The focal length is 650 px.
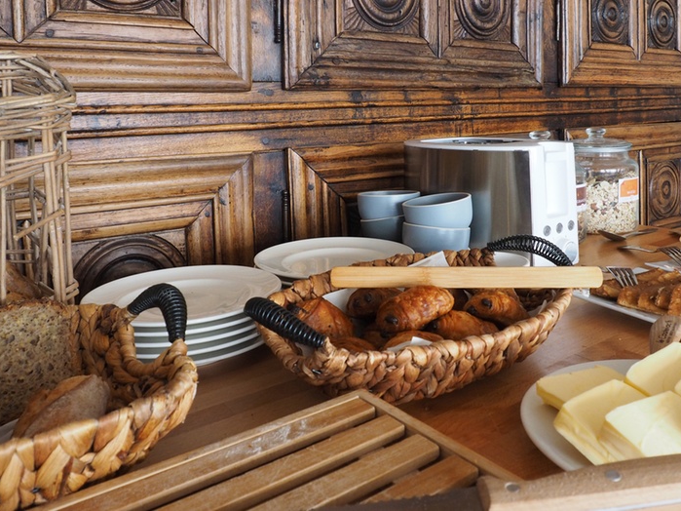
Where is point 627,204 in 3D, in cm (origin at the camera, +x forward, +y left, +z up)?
(161, -72, 13)

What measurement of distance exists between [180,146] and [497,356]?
2.46 ft

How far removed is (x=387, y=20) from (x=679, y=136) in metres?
1.39

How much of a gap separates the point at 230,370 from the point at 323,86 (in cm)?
72

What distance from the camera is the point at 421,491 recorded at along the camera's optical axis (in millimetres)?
457

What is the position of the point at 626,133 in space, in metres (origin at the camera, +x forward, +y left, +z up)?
(2.07, -0.92, 0.39)

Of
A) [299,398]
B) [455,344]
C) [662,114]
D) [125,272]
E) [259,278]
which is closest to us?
[455,344]

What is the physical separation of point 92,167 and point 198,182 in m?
0.20

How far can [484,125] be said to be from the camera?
169 cm

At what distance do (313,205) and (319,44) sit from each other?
328 mm

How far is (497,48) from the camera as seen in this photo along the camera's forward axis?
5.48ft

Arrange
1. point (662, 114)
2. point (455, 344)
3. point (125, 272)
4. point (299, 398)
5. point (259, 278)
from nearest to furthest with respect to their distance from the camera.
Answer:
point (455, 344), point (299, 398), point (259, 278), point (125, 272), point (662, 114)

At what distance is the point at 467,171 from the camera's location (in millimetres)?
1225

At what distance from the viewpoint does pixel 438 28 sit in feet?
5.03

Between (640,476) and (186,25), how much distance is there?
1.05 m

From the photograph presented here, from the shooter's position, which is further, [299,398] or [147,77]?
[147,77]

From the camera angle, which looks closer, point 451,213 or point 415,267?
point 415,267

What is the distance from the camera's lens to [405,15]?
1469 millimetres

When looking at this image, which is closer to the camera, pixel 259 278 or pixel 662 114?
pixel 259 278

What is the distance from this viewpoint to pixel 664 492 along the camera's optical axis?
1.22 ft

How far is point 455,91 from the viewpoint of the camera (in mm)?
1606

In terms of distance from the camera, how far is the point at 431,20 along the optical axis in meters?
1.51

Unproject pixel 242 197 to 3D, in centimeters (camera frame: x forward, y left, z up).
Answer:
(129, 19, 11)
